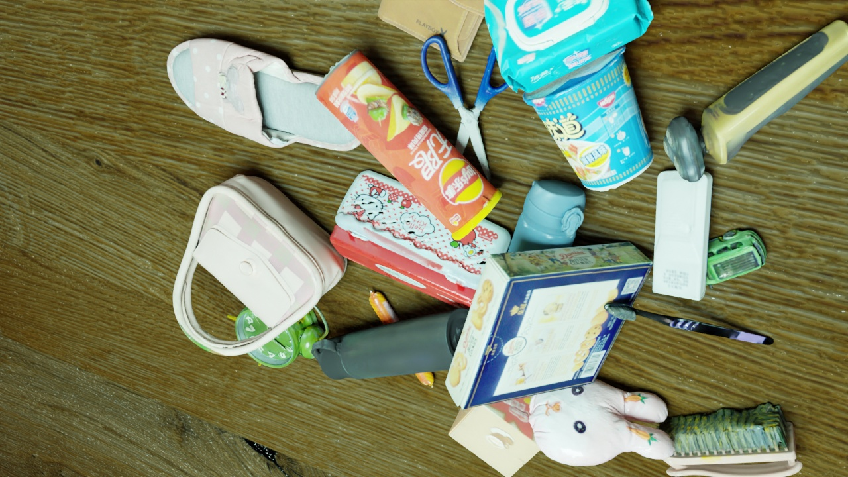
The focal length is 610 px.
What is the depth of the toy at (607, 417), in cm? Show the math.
Opposite edges: (530, 426), (667, 414)
True span across the line of sight ~ 15.8 cm
Apparent span = sqrt((667 - 530)**2 + (426 - 414)**2) = 138 px
Distance = focal length * true span / apparent span = 610 * 15.8 / 138 = 69.8 cm
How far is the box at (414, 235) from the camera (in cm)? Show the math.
Opposite edges: (350, 185), (505, 252)
True span across the line of sight ~ 20.3 cm
Apparent span = sqrt((505 - 350)**2 + (252 - 185)**2) = 169 px
Distance = focal length * true span / apparent span = 610 * 20.3 / 169 = 73.3 cm
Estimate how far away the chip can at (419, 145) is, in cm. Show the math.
Opposite edges: (331, 68), (482, 220)
True span across the line of sight ~ 22.6 cm
Apparent span = sqrt((482 - 331)**2 + (220 - 68)**2) = 214 px
Distance = focal length * true span / apparent span = 610 * 22.6 / 214 = 64.4 cm
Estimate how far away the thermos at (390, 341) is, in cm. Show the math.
Opposite edges: (312, 352), (465, 319)
True span across the line of sight ~ 19.6 cm
Apparent span = sqrt((465 - 312)**2 + (352 - 319)**2) = 157 px
Distance = focal length * true span / apparent span = 610 * 19.6 / 157 = 76.2 cm
